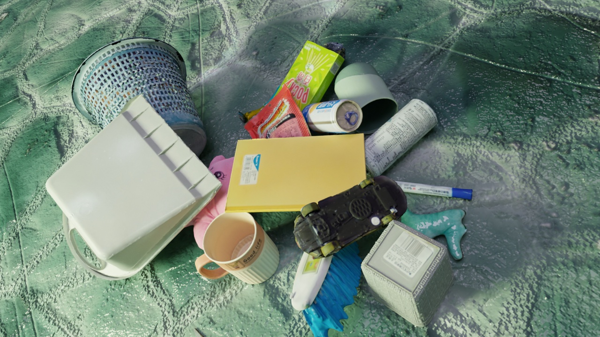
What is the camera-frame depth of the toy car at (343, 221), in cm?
56.5
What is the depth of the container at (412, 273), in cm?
55.3
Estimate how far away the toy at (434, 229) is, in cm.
61.5
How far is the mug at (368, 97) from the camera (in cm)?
75.7
